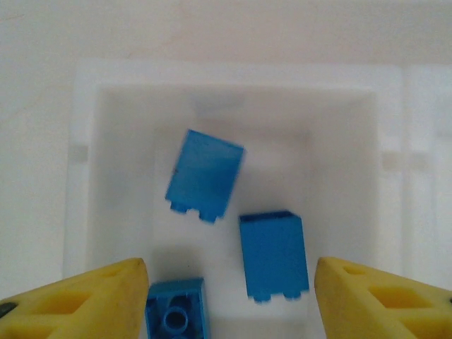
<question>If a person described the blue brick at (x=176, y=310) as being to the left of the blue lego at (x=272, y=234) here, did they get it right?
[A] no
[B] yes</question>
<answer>[B] yes</answer>
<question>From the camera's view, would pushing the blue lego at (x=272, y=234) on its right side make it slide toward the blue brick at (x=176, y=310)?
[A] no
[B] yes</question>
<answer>[B] yes</answer>
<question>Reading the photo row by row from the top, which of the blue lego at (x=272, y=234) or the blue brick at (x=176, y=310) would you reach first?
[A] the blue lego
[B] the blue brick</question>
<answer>[A] the blue lego</answer>
